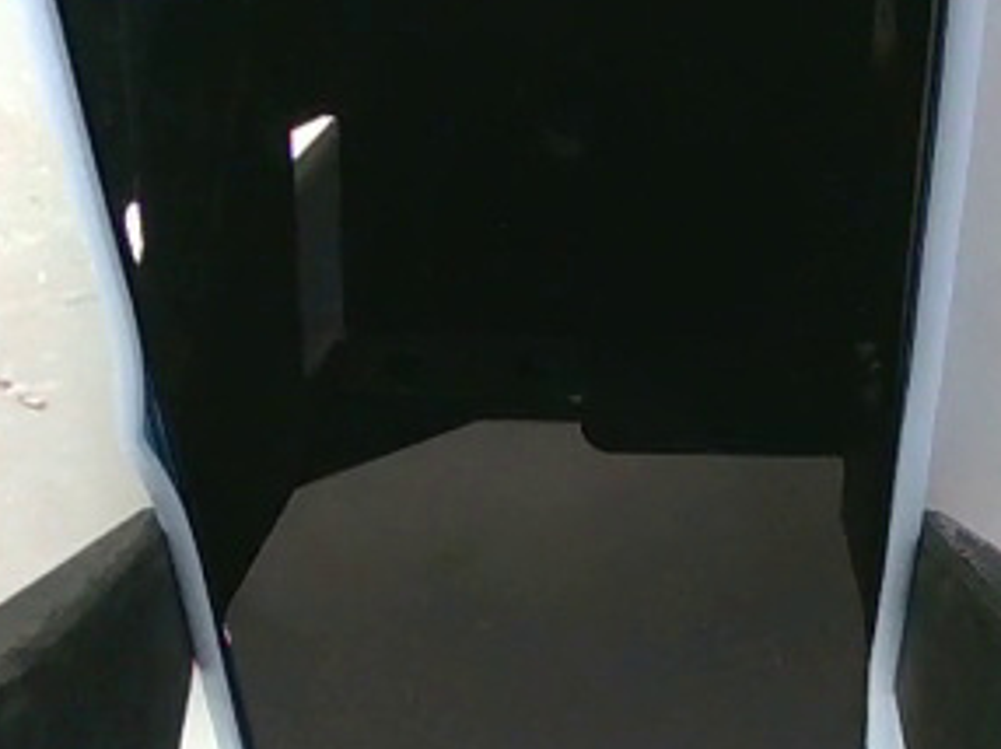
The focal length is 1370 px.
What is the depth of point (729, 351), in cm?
12.8
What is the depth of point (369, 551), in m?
0.141
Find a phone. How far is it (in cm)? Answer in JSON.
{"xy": [512, 15], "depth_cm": 11.2}
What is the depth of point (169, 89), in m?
0.115
